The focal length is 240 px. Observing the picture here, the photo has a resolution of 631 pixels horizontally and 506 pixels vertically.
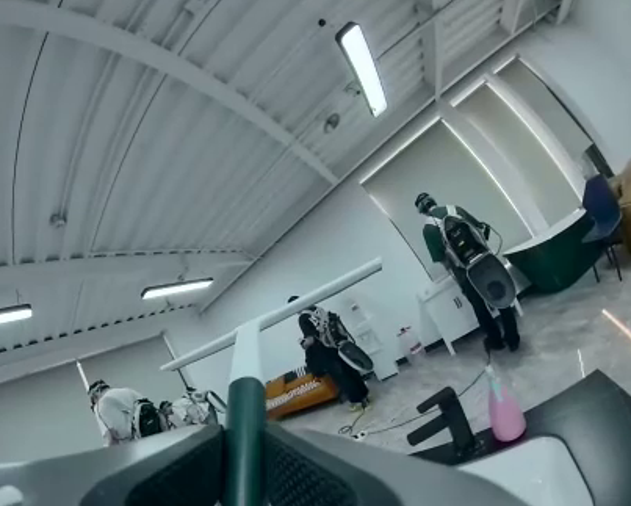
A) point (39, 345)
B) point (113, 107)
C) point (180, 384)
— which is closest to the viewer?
point (113, 107)

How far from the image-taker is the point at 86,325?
7.679ft

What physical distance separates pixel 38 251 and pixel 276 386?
13.034ft

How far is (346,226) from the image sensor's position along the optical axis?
3.730 meters

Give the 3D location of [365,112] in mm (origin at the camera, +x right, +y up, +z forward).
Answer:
(660, 1700, 2881)

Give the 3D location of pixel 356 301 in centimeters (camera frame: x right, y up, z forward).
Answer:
(62.2, -70.6, 358.8)

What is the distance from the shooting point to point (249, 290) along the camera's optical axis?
13.999 ft

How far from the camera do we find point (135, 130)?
1.273m

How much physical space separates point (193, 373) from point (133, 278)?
232.4 centimetres

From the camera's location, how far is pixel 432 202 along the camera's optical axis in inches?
99.67

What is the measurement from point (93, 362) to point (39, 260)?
2.346 m

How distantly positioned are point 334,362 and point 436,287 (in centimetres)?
149.9

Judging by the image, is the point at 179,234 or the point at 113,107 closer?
the point at 113,107

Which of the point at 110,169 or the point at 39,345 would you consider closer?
the point at 110,169

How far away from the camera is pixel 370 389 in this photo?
298.3 cm

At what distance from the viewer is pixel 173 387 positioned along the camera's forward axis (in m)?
3.233

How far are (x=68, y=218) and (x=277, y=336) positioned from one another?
357.2cm

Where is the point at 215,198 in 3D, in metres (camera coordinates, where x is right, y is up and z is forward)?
(-1.046, 0.632, 2.439)

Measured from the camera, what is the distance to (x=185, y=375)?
3.523 m

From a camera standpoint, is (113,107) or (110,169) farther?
(110,169)

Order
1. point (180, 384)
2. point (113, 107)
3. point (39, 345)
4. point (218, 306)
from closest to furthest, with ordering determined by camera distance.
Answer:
point (113, 107), point (39, 345), point (180, 384), point (218, 306)

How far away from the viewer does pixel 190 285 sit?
2.831 meters

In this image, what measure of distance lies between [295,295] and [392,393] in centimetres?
212.6
